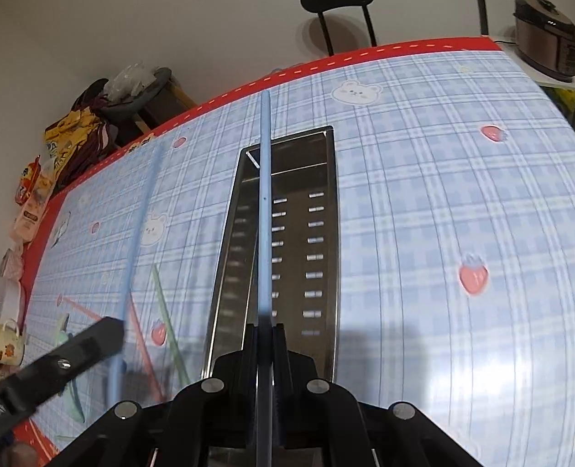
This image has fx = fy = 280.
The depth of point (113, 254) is 0.365 m.
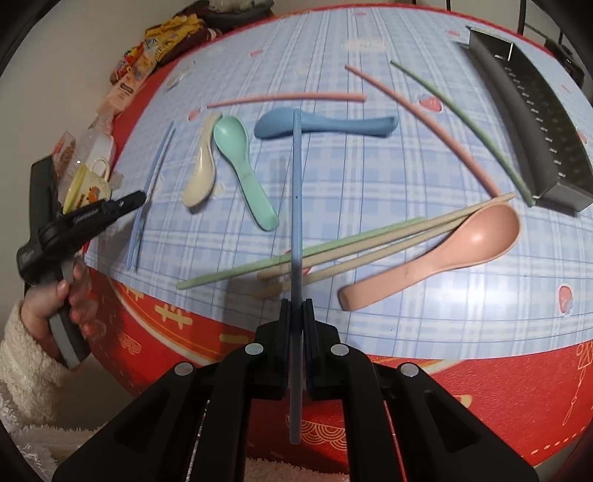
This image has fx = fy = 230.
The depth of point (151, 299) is 0.222 m.
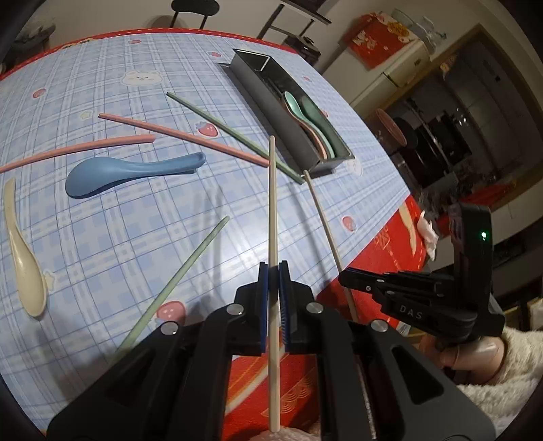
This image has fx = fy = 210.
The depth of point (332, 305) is 0.218 m.
